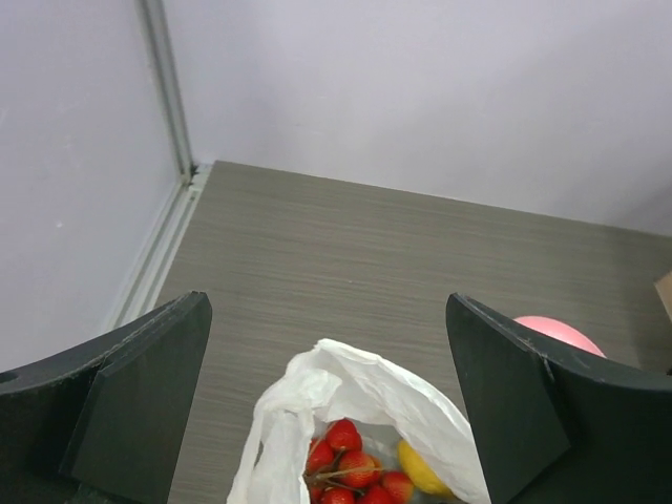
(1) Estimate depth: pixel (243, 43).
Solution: Its depth is about 60.9 cm.
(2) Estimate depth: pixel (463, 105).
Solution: Its depth is about 65.0 cm.
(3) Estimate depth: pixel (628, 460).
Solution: Its depth is about 6.2 cm.
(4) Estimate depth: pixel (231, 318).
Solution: Its depth is about 59.6 cm.
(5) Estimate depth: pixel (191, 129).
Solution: Its depth is about 73.9 cm.
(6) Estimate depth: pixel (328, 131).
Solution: Its depth is about 71.4 cm.
